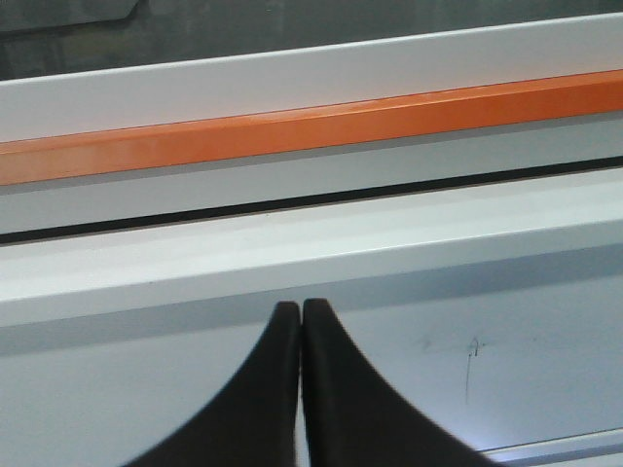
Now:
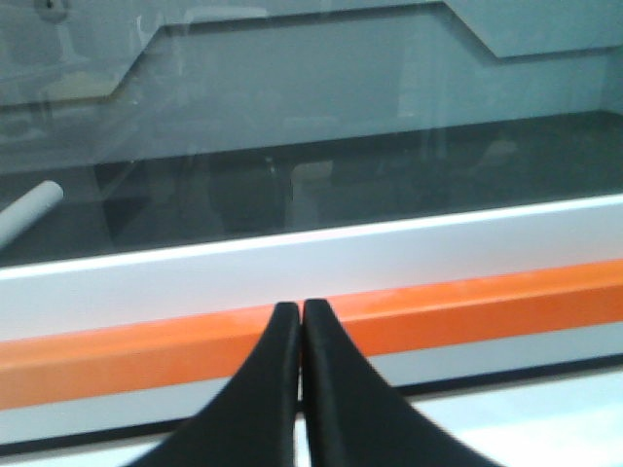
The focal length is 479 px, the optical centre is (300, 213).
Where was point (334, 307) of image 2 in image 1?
[325, 110]
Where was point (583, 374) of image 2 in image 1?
[529, 178]
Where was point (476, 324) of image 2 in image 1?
[437, 120]
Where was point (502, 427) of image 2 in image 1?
[458, 208]
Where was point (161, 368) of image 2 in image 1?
[190, 150]
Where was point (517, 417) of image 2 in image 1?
[471, 202]
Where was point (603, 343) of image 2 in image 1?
[546, 152]
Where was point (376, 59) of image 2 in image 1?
out of view
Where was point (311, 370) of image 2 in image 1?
on the gripper
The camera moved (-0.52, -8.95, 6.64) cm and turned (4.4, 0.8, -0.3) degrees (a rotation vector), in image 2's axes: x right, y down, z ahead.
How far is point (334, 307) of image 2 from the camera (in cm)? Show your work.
In image 1: (325, 110)
Lens distortion: small
Without the rotation = (325, 110) rotated by (-4.4, -0.8, 0.3) degrees = (318, 148)
Disparity in y = 148 - 307 = -159 px
Pixels from centre = 148 - 213 = -65 px
Depth = (focal length · move down - pixels from centre · move ahead) / disparity = (479 · (-8.95) - (-65) · 6.64) / (-159) = (-4287.05 - (-431.6)) / (-159) = -3855.45 / (-159) = 24.2 cm
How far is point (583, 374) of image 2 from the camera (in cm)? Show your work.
In image 1: (529, 178)
Lens distortion: small
Without the rotation = (529, 178) rotated by (-4.4, -0.8, 0.3) degrees = (520, 216)
Disparity in y = 216 - 374 = -158 px
Pixels from centre = 216 - 213 = 3 px
Depth = (focal length · move down - pixels from centre · move ahead) / disparity = (479 · (-8.95) - 3 · 6.64) / (-158) = (-4287.05 - 19.92) / (-158) = -4306.97 / (-158) = 27.3 cm
